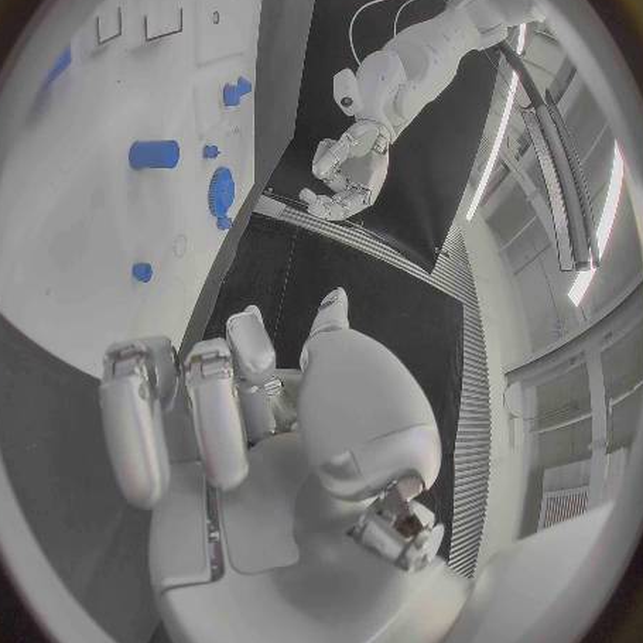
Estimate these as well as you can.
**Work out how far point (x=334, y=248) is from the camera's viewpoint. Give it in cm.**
96.3 cm.

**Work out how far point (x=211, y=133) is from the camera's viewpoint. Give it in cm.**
16.7 cm.

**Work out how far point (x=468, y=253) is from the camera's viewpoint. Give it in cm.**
153.7 cm.

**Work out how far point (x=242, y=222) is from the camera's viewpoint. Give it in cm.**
38.8 cm.

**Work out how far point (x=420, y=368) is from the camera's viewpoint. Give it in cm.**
88.8 cm.

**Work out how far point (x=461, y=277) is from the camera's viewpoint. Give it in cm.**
135.1 cm.

